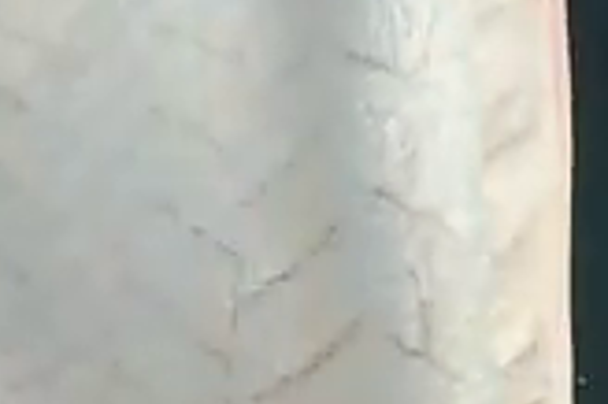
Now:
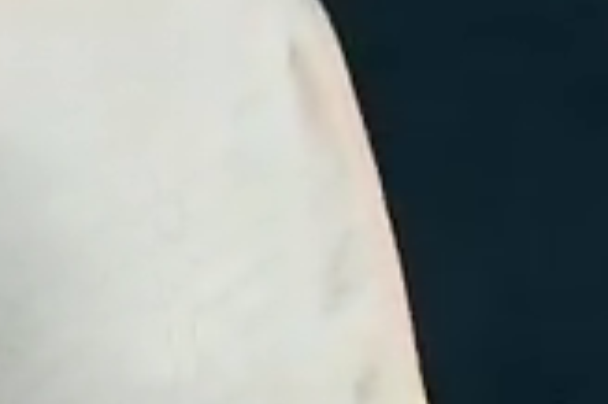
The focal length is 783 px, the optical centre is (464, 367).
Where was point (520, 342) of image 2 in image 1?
out of view
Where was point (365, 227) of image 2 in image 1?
[543, 64]
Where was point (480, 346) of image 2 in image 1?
out of view
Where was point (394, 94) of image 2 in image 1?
out of view
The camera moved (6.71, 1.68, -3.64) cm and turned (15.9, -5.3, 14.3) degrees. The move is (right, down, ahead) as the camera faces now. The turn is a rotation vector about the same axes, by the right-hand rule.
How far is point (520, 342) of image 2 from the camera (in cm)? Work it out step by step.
In image 1: out of view, so can't triangulate
Estimated depth ≈ 28.9 cm
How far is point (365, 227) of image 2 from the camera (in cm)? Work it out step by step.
In image 1: (543, 64)
Lens distortion: too large to triangulate
Estimated depth ≈ 28.2 cm
